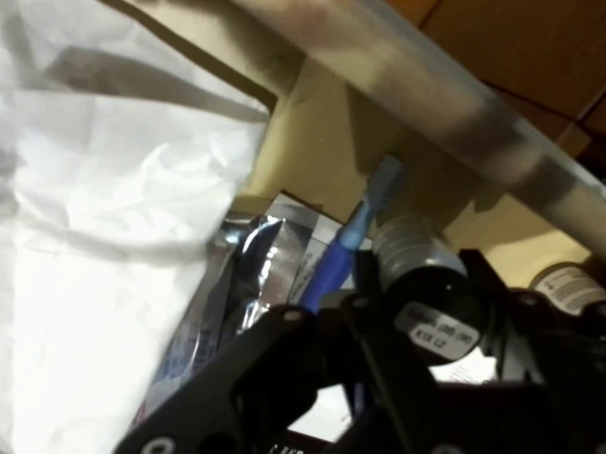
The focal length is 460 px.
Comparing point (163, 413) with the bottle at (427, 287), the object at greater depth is the bottle at (427, 287).
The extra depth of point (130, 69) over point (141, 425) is 48mm.
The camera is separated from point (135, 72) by 135mm.
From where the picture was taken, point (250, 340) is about 111mm away.
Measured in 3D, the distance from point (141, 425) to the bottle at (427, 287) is 83mm.
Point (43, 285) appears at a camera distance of 137mm.
